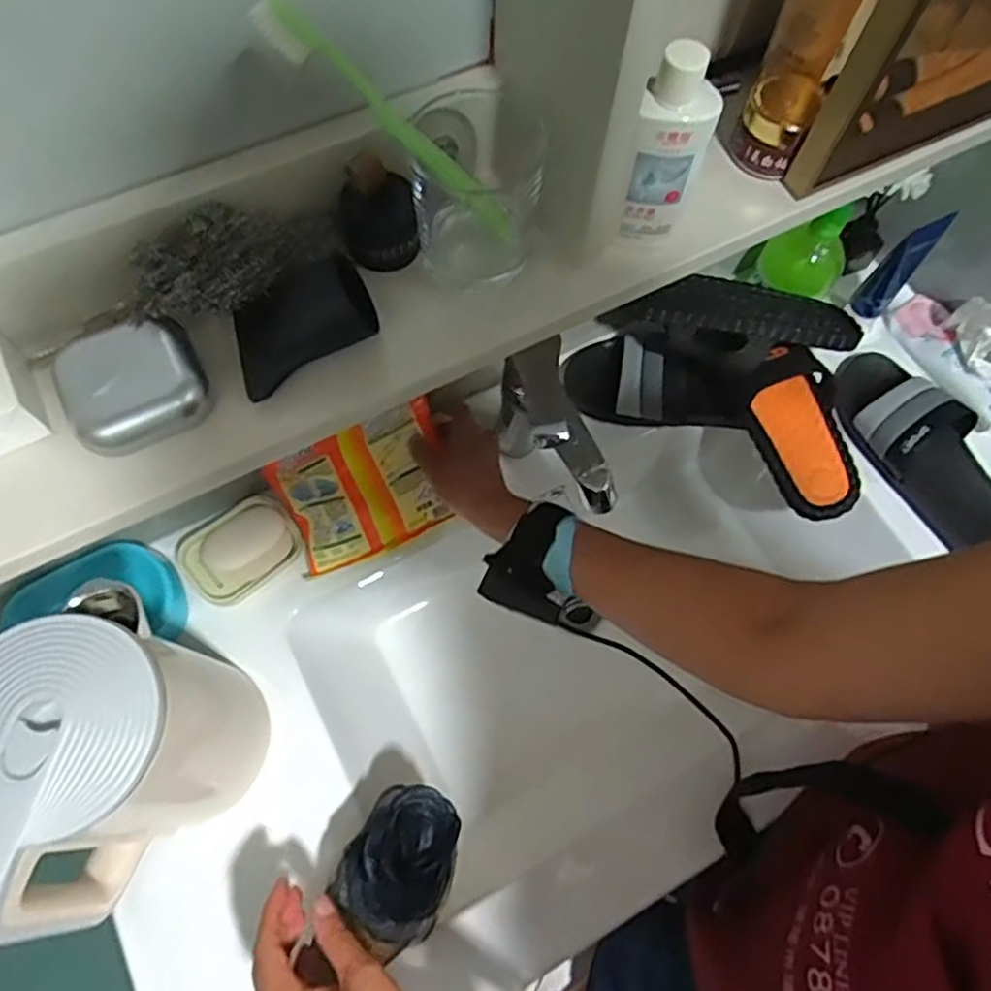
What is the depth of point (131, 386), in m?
0.36
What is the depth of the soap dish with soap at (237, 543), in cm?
67.3
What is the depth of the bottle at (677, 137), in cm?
38.5
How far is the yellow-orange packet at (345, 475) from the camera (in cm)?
68.1
